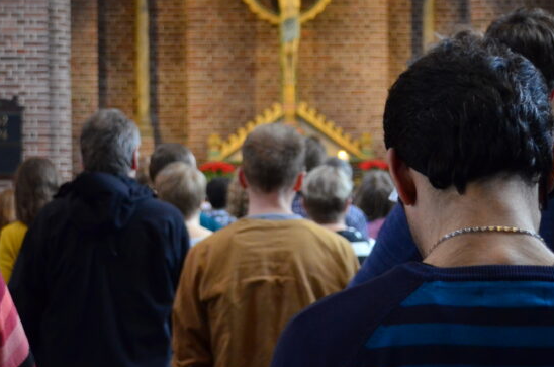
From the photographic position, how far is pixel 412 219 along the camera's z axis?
1.56 m

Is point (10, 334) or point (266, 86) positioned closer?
point (10, 334)

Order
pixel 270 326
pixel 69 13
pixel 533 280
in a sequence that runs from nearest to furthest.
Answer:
pixel 533 280 < pixel 270 326 < pixel 69 13

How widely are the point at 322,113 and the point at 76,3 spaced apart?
3.28 meters

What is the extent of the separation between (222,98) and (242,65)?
48 centimetres

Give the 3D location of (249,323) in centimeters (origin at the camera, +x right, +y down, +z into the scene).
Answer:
(-8, 40, 328)

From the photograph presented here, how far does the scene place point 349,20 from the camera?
14.0m

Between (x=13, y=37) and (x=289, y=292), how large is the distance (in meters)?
8.19

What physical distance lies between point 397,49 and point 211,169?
3.25m

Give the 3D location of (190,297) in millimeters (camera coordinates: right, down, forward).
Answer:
(-250, 329, 3299)

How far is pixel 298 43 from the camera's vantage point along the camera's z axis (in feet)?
45.7

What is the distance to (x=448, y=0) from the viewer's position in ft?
47.1

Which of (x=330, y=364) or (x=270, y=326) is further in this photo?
(x=270, y=326)

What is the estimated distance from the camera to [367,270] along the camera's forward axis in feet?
7.55

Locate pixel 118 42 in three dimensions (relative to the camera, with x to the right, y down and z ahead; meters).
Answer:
(-1.94, -1.72, 13.85)

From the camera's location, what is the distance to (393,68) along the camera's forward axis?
47.6ft

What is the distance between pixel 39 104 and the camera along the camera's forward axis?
10959mm

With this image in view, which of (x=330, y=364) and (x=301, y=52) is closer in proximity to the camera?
(x=330, y=364)

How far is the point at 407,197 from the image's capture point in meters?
1.55

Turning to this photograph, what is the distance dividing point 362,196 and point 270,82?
8410mm

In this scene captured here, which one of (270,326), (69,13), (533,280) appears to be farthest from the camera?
(69,13)

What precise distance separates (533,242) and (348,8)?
12.7m

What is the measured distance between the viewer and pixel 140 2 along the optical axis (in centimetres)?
1367
